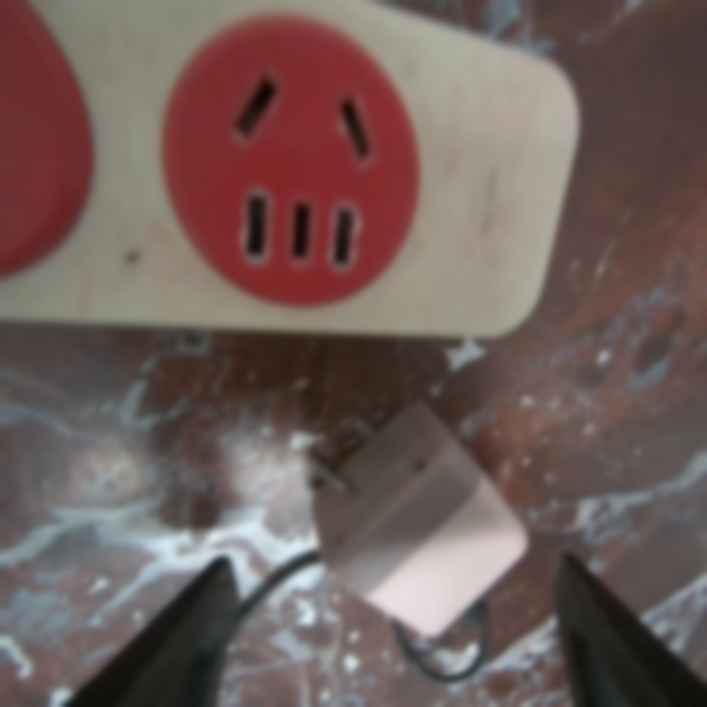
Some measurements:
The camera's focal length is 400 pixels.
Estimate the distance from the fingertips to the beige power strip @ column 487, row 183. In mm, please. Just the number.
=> 84
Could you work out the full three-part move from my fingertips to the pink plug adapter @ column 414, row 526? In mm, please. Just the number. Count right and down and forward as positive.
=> [6, -11, 4]
